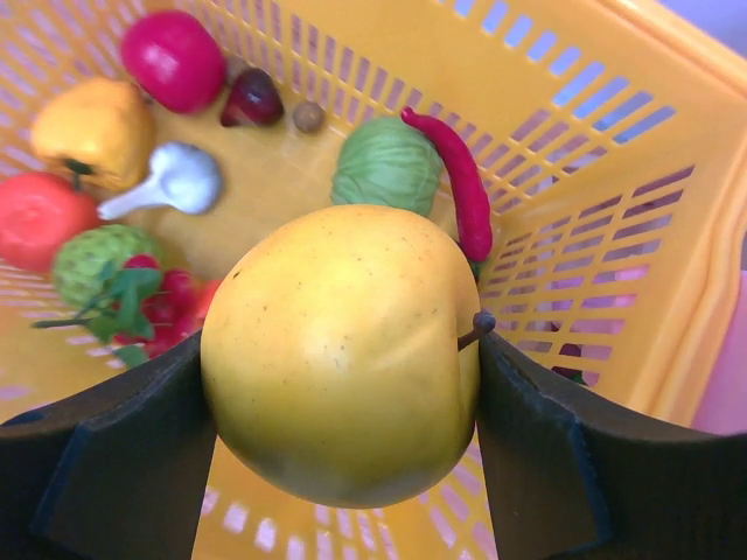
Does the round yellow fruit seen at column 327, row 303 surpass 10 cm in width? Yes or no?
no
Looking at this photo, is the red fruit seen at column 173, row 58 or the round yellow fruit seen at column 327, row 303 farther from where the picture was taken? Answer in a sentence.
In this photo, of the red fruit seen at column 173, row 58 and the round yellow fruit seen at column 327, row 303, the more distant one is the red fruit.
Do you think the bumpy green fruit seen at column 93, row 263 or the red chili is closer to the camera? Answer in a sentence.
Checking the bumpy green fruit seen at column 93, row 263 against the red chili, the one with less depth is the bumpy green fruit.
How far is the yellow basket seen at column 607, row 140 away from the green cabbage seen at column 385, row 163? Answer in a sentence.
The direct distance between the yellow basket and the green cabbage works out to 14.6 cm.
